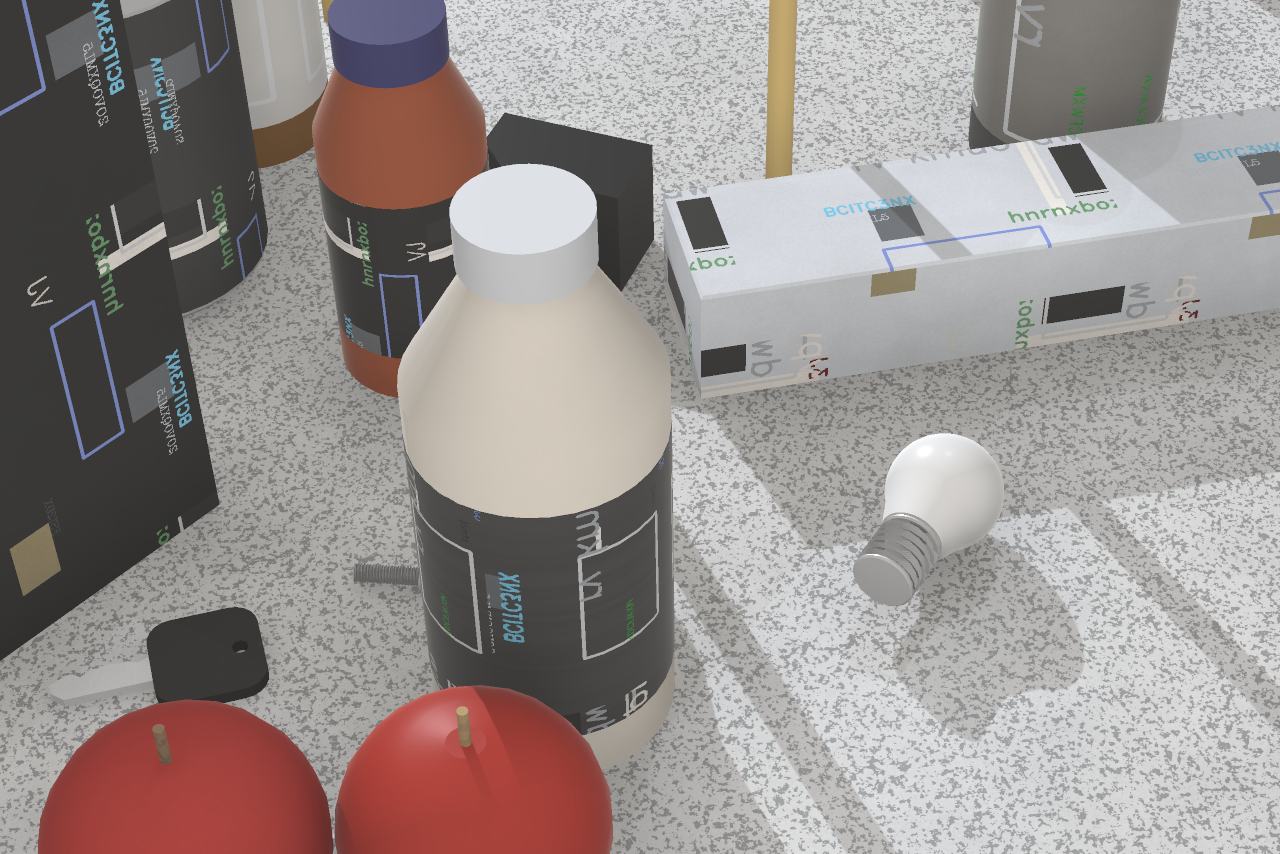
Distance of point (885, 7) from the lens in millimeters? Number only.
796

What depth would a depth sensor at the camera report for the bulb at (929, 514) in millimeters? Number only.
587

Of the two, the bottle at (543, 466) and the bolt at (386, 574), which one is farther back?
bolt

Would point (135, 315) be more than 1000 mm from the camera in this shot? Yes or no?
No.

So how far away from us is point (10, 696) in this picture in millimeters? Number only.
580

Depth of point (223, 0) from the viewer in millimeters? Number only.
639

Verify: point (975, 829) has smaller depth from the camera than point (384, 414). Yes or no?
Yes.

